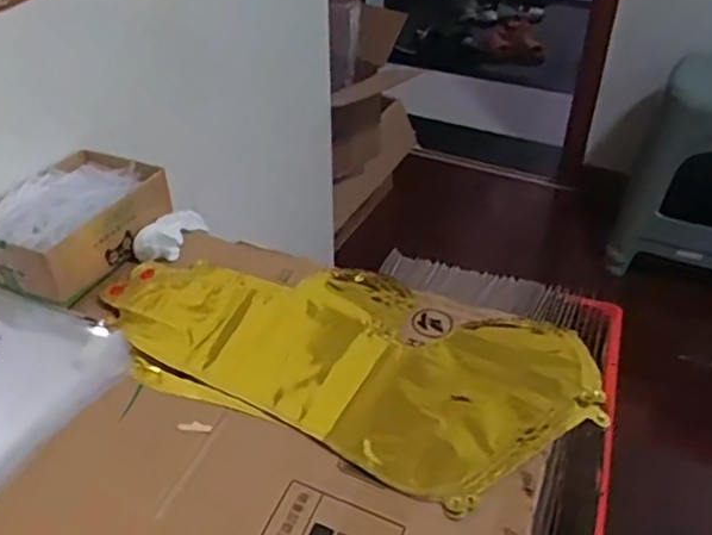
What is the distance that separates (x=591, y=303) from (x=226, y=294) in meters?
0.659

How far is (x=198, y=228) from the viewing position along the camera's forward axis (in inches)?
31.85

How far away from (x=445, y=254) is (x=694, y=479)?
1169mm

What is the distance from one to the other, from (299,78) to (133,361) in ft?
2.919

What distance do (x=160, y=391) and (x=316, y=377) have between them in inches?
5.39

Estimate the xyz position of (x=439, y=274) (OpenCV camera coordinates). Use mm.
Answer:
(134, 11, 1136)

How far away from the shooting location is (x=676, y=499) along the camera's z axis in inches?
74.14

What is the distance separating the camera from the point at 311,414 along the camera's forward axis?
0.578m

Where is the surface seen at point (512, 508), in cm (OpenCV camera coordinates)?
(11.4, 17.7, 53.0)

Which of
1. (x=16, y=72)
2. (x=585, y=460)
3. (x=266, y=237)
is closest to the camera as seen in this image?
(x=585, y=460)

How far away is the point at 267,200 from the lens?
1607 mm

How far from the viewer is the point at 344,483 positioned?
21.05 inches

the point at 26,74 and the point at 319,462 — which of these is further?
the point at 26,74

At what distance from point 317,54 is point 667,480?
142.8 centimetres

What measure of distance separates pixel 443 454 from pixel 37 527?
0.306 m

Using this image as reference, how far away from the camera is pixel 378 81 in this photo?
1.833m

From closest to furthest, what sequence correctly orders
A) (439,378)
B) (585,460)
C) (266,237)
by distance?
(439,378) < (585,460) < (266,237)

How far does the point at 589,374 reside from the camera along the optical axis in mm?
633

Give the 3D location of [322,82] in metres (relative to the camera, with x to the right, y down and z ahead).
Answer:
(-0.070, -0.379, 1.404)

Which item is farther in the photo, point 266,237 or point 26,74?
point 266,237

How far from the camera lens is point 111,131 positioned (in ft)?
4.782

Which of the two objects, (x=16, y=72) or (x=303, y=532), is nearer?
(x=303, y=532)

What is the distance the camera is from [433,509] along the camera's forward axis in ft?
1.719
